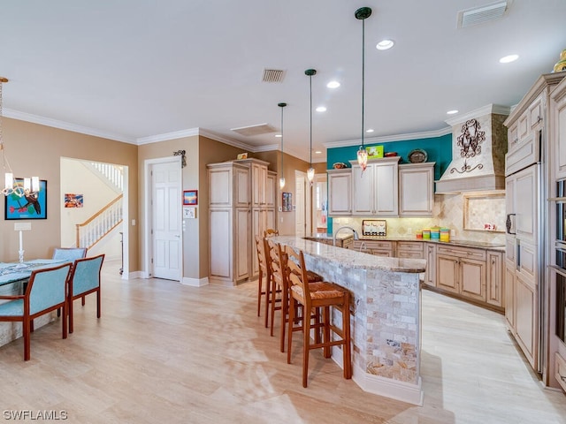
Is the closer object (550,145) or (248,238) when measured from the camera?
(550,145)

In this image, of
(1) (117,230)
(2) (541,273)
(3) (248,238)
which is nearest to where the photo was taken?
(2) (541,273)

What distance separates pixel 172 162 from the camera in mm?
5738

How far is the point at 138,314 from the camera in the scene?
3.96m

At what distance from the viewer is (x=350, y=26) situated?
7.63 feet

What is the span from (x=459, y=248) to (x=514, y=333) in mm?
1632

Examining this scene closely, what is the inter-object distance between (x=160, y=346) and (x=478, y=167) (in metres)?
4.77

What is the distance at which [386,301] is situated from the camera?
85.4 inches

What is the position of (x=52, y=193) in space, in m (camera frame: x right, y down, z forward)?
(-3.66, -0.30, 4.65)

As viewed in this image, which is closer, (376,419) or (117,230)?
(376,419)

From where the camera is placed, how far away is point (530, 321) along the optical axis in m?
2.55

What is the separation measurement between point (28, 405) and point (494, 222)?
583cm

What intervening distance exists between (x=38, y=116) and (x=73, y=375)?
3934mm

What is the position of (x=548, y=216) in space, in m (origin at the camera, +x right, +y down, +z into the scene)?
(2.06, 0.04, 2.27)

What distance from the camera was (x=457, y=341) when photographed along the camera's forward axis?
3.14m

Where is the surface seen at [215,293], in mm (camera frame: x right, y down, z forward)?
(-1133, 1370, 4910)

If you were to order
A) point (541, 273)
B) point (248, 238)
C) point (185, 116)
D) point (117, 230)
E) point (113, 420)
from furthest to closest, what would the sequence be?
point (117, 230)
point (248, 238)
point (185, 116)
point (541, 273)
point (113, 420)

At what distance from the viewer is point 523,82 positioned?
3375 mm

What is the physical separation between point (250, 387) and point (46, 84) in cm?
389

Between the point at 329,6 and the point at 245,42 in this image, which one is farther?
the point at 245,42

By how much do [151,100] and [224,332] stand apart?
3.08 metres

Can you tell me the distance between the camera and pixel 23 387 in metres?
2.31

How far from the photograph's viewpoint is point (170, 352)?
288 cm
